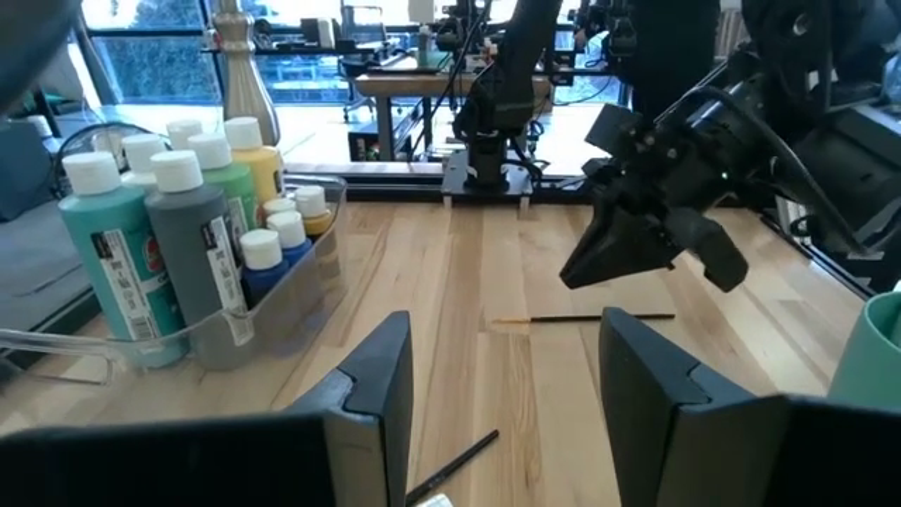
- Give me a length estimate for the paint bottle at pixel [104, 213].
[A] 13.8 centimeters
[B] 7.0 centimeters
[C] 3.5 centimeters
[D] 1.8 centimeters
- A
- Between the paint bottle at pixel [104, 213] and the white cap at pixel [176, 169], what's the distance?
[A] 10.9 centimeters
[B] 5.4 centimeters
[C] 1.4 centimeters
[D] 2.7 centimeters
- B
